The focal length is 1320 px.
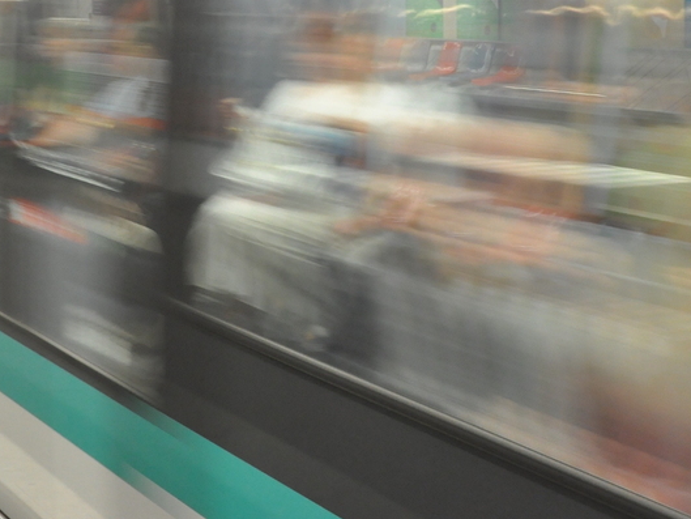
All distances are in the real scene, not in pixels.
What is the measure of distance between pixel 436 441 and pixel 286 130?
0.61 metres

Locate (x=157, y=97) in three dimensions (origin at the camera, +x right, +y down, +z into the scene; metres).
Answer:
(-0.38, -0.33, 2.63)

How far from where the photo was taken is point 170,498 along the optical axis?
8.90ft

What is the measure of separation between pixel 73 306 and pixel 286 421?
3.04 ft

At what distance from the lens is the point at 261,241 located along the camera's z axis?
2343 millimetres

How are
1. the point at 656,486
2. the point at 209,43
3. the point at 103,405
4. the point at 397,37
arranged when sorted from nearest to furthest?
1. the point at 656,486
2. the point at 397,37
3. the point at 209,43
4. the point at 103,405

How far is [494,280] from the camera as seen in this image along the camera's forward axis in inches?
73.3

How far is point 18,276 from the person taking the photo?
3366mm

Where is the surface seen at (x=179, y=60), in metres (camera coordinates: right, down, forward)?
(-0.32, -0.39, 2.54)

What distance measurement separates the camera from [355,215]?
2.11 m

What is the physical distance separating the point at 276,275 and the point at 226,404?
31 centimetres

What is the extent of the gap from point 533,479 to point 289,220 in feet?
2.25

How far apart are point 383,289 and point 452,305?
16 centimetres

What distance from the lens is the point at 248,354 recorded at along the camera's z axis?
2.40 m

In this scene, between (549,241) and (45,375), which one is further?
(45,375)

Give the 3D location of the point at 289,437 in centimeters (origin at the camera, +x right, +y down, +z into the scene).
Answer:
(-10, 31, 231)

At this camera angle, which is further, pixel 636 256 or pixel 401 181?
pixel 401 181

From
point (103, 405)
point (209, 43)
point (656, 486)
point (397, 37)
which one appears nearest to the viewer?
point (656, 486)

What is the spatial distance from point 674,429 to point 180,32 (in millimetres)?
1324

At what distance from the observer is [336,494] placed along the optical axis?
219cm

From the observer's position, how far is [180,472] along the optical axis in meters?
2.66

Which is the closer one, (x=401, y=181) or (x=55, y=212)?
(x=401, y=181)

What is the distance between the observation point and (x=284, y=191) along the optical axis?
2.29 meters
